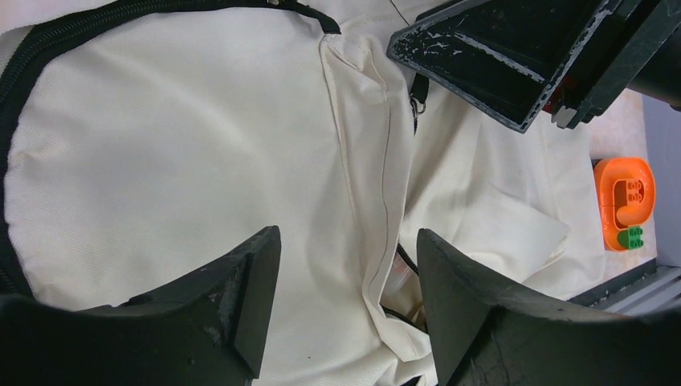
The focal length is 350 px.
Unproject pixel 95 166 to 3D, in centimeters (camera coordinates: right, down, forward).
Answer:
(-11.9, -1.2, 16.4)

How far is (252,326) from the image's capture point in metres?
0.107

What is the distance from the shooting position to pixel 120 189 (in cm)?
16.8

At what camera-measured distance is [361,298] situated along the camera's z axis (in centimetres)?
23.2

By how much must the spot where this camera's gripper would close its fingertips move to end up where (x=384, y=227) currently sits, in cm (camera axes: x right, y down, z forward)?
(2.3, 0.2, 6.2)

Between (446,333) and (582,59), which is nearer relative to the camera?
(446,333)

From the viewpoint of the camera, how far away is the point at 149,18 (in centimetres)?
18.1

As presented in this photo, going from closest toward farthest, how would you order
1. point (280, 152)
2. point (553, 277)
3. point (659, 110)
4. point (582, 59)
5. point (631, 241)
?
point (582, 59)
point (280, 152)
point (553, 277)
point (631, 241)
point (659, 110)

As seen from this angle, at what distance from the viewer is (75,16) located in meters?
0.160

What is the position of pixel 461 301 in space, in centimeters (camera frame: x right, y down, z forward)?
(3.0, 2.8, 8.9)

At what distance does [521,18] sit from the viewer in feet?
0.484

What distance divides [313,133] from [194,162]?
0.229 ft

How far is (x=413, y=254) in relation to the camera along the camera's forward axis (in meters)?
0.231

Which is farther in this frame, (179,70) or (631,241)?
(631,241)

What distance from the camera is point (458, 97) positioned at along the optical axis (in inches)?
9.00

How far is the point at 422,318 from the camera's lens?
0.259m

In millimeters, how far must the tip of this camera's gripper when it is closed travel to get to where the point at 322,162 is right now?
79

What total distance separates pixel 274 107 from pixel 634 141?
59.6 centimetres

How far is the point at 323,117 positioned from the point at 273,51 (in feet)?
0.153

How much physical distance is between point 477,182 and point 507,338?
0.187 metres

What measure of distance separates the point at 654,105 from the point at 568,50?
1.975 ft

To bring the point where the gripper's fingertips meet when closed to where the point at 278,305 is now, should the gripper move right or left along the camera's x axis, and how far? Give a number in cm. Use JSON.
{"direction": "left", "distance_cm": 4.0}

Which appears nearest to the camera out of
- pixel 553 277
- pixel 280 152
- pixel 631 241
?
pixel 280 152

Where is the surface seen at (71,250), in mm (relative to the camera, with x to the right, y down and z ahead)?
(-126, 26, 157)

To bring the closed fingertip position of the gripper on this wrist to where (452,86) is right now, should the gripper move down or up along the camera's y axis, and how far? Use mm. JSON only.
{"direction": "up", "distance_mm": 72}

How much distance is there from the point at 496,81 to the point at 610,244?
42.9cm

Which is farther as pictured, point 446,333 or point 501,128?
point 501,128
